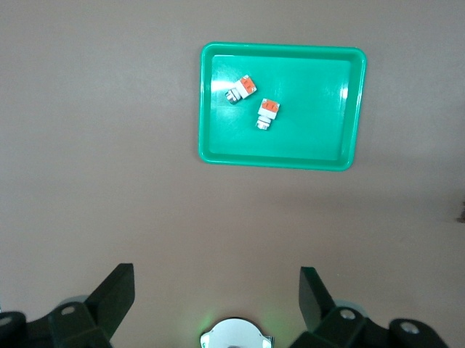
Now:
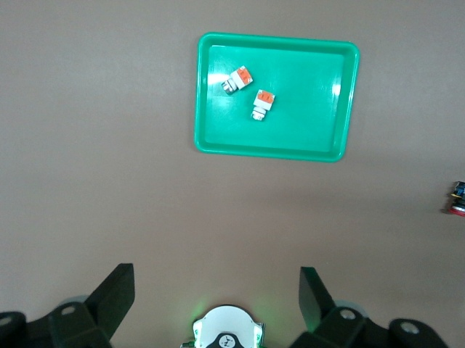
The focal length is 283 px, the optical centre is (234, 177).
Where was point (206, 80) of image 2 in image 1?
[210, 90]
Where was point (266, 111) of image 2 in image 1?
[271, 120]
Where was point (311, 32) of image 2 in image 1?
[316, 38]
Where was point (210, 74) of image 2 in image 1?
[213, 84]
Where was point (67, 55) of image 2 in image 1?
[71, 68]
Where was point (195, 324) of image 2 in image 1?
[202, 337]
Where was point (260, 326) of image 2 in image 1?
[269, 340]
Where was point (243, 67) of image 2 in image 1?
[247, 76]
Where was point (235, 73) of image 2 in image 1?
[238, 82]
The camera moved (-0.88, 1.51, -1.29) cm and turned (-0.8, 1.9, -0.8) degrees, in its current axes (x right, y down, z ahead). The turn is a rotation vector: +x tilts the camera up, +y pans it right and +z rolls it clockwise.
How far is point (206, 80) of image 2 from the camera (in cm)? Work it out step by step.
Match in image 1: (210, 90)
Lens distortion: small
Without the rotation = (210, 90) rotated by (0.8, -1.9, 0.8) degrees = (202, 85)
Shift in y = 85 - 80 = 5 px, too small to triangulate
Depth ≈ 62.1 cm
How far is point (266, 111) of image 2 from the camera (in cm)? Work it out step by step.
Match in image 1: (271, 120)
Lens distortion: small
Without the rotation = (271, 120) rotated by (0.8, -1.9, 0.8) degrees = (262, 117)
Shift in y = 117 - 111 = 6 px, too small to triangulate
Depth ≈ 61.4 cm
